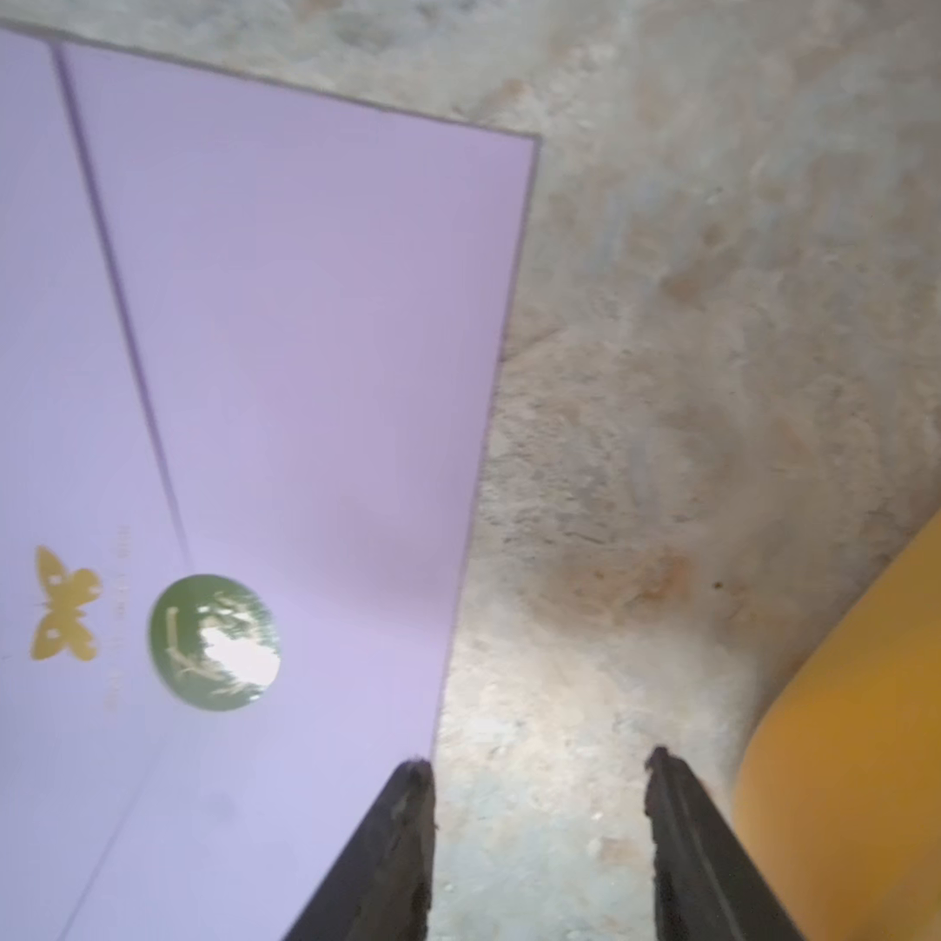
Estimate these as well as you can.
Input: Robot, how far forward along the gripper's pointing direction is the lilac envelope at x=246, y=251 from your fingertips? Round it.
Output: Around 0.06 metres.
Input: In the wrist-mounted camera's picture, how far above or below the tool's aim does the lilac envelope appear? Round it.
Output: Up 0.07 metres.
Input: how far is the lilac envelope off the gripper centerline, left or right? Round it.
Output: Left 0.06 metres.
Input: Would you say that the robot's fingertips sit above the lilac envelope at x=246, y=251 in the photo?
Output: No.
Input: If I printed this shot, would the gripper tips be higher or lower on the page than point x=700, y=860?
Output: Higher.
